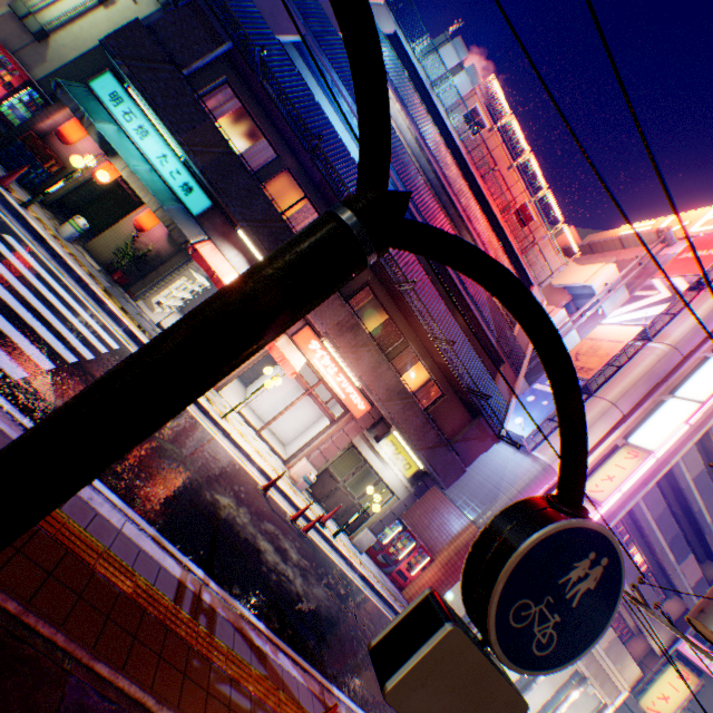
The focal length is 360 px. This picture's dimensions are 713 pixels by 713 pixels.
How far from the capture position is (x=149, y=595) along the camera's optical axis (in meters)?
4.02

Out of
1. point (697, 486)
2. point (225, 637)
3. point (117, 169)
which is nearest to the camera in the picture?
point (225, 637)

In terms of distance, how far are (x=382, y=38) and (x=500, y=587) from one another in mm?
21297

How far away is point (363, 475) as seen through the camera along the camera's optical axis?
57.6ft

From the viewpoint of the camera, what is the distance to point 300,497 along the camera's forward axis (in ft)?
41.0

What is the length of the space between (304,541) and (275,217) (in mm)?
9833

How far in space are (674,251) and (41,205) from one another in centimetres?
3401

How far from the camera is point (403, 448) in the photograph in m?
14.5

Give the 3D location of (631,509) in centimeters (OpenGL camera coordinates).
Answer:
(1512, -843, -1962)

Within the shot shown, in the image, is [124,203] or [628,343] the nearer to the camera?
[124,203]

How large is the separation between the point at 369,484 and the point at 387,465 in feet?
10.3

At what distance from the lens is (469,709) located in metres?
1.12

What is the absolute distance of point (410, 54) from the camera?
698 inches

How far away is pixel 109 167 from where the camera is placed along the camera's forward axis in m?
10.7

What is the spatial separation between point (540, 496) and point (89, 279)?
1177 centimetres

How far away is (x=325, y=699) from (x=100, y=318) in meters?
9.35

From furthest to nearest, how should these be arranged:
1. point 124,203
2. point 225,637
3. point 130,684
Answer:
1. point 124,203
2. point 225,637
3. point 130,684

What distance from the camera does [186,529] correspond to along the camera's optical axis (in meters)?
5.88

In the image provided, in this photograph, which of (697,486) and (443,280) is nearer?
(443,280)

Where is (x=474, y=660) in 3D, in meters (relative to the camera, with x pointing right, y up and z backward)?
(0.36, -0.93, -1.09)

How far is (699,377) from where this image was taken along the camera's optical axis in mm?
17594

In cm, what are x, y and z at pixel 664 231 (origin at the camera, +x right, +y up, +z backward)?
(1971, 802, -2281)

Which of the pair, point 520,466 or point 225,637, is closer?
point 225,637
